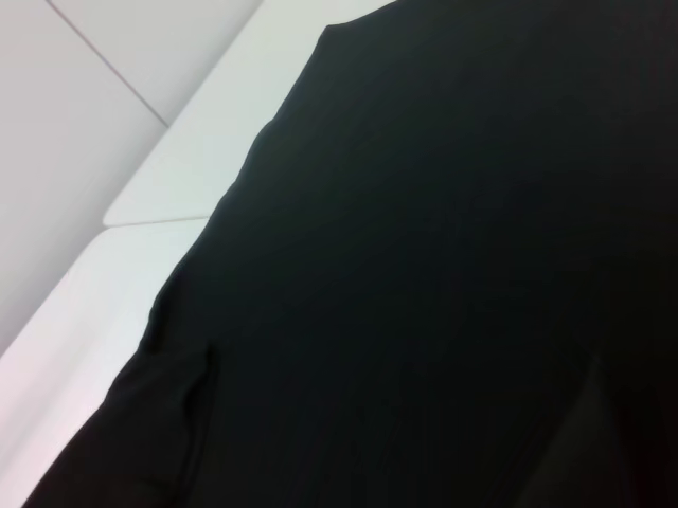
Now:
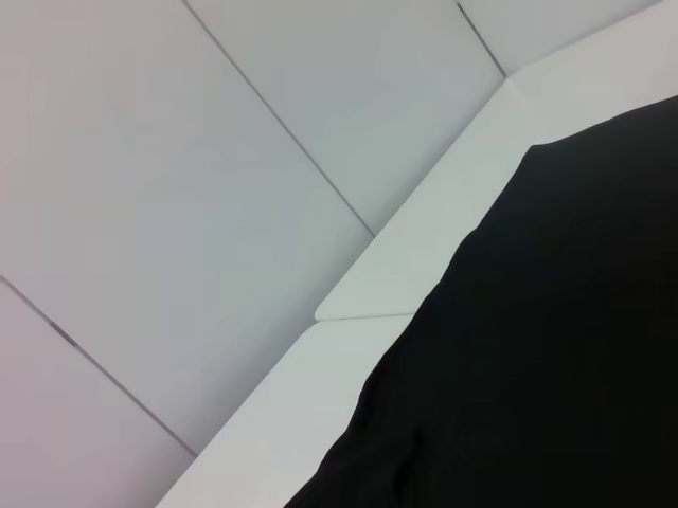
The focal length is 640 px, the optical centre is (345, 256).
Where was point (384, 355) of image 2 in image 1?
[177, 265]
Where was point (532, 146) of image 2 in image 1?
[328, 26]
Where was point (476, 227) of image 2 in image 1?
[273, 117]
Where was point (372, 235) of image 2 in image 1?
[165, 125]
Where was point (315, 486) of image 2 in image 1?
[101, 418]
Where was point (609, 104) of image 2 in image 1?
out of view
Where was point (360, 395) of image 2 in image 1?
[151, 313]
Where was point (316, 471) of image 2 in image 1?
[103, 401]
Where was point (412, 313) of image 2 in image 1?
[207, 216]
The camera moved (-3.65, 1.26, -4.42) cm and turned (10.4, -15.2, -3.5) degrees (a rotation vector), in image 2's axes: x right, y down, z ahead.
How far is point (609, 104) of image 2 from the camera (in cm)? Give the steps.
In image 1: out of view, so can't triangulate
Depth ≈ 74.2 cm
